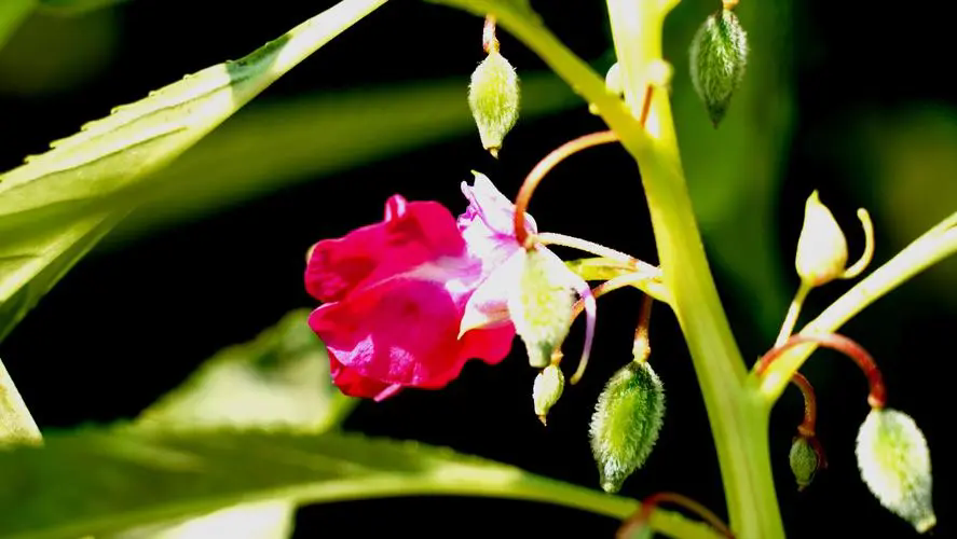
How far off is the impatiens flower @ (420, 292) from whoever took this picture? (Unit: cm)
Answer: 30.7 cm.
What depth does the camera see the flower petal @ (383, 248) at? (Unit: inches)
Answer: It's 11.9 in away.
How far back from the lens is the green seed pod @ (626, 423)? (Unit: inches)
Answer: Its depth is about 11.6 in.
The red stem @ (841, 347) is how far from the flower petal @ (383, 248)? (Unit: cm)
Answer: That's roughly 6.5 cm.
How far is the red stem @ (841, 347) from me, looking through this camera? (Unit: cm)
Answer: Its depth is about 27.3 cm.
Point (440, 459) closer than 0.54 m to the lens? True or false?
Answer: true
